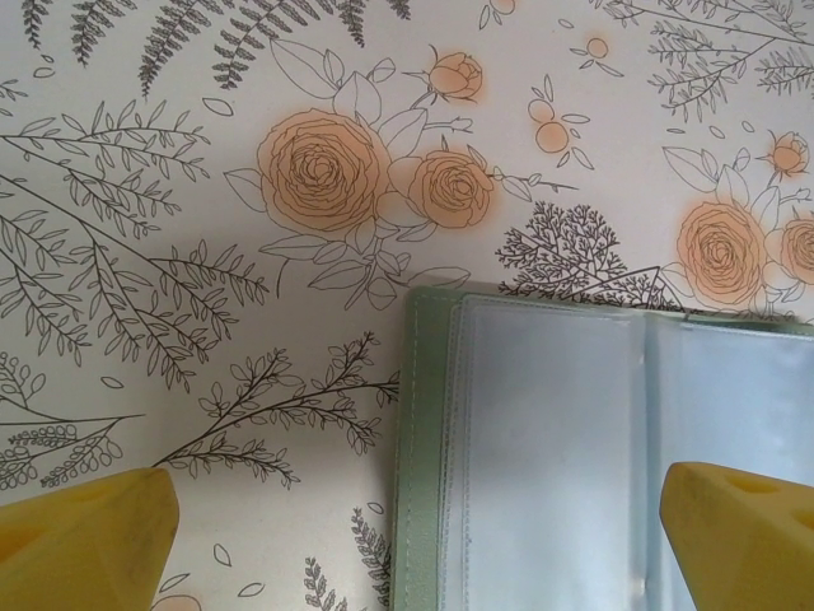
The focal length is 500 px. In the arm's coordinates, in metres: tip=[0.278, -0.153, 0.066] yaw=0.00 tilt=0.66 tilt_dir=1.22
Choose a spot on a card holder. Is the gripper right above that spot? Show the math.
Card holder: pixel (534, 458)
Where the gripper would land: (373, 453)
Gap right in the picture ≈ 0.051 m
Gap up in the picture ≈ -0.004 m
Picture right, in the arm's axes = (cos(yaw), sin(yaw)) = (cos(0.00), sin(0.00)) = (1.000, 0.000)
Picture up, in the arm's axes = (-sin(yaw), cos(yaw)) = (0.000, 1.000)
Move = gap right * picture right + gap up * picture up = 0.051 * (1.000, 0.000) + (-0.004) * (0.000, 1.000) = (0.051, -0.004) m
Goal = tip + move = (0.278, -0.153) + (0.051, -0.004) = (0.329, -0.157) m
Distance to move = sqrt(0.051^2 + (-0.004)^2) = 0.051 m
Lined up (within 0.02 m)? 0.051 >= 0.02, so no
